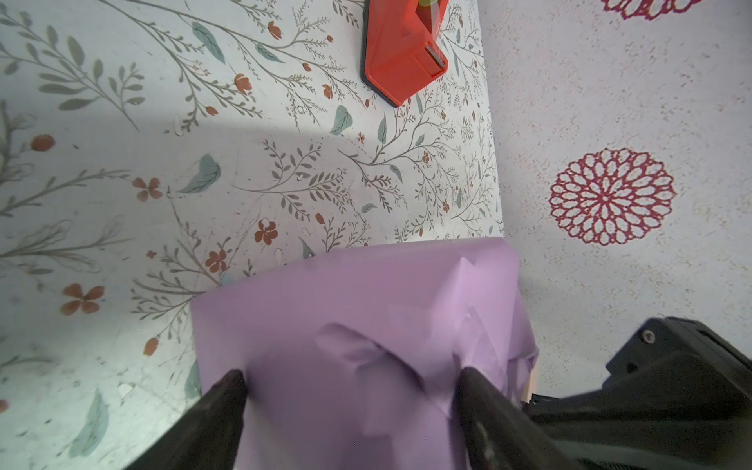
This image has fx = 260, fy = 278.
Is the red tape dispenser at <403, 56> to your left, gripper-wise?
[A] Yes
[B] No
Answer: [B]
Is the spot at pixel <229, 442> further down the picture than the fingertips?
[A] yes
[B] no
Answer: [A]
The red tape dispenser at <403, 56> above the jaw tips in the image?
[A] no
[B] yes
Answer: [B]
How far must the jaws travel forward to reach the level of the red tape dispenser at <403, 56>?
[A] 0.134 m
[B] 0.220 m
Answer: [B]
